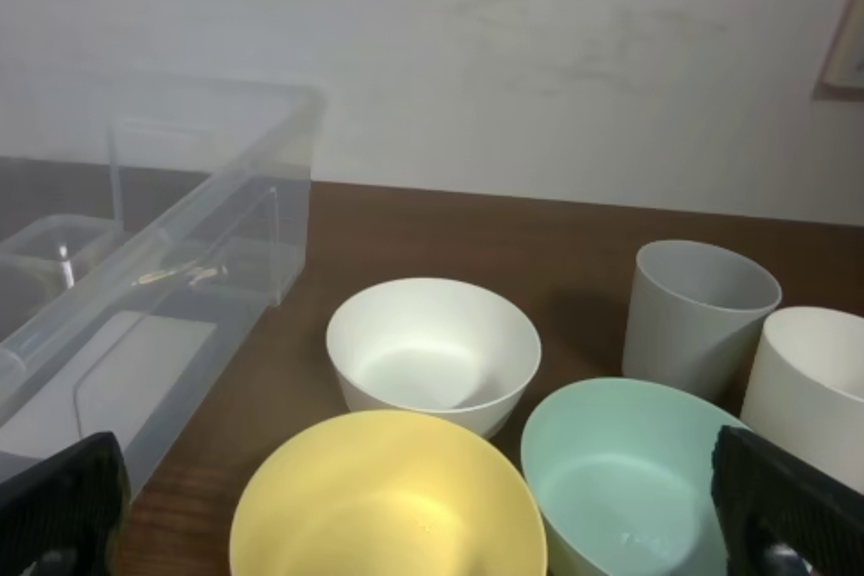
If you want to line up with the white bowl at pixel (433, 343), is it a left or a right move? right
camera image wise should i go up or down to be aiming at the yellow bowl at pixel (385, 496) down
Is the yellow bowl at pixel (385, 496) on the gripper's right or left side? left
how much further forward from the fingertips to the yellow bowl at pixel (385, 496)
(Unit: centimeters) Number only. 13.3
